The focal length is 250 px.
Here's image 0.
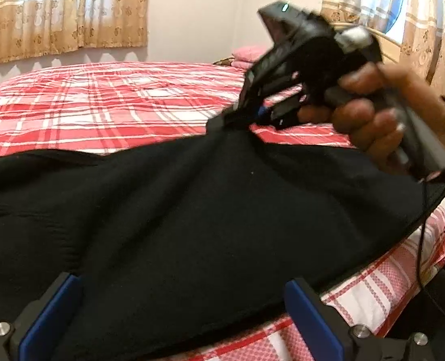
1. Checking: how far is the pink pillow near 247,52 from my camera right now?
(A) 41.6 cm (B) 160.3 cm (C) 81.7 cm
(B)
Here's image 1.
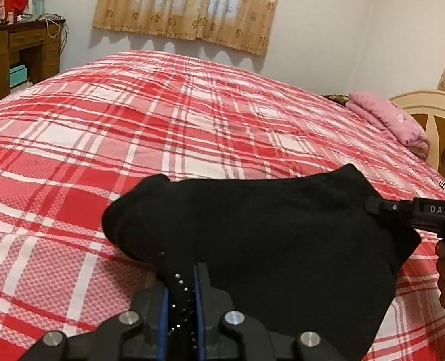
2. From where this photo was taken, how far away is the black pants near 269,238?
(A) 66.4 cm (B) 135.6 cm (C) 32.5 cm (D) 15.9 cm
(D)
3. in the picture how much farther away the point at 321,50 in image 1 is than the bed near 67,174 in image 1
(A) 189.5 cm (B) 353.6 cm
(A)
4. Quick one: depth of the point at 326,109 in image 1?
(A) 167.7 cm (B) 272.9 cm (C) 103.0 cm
(C)
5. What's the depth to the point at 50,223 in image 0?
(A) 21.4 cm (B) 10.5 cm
(B)
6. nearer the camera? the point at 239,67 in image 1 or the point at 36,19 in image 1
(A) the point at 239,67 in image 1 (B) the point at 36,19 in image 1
(B)
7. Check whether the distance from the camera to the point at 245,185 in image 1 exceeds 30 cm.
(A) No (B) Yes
(A)
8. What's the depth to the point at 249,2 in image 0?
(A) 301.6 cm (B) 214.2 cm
(B)
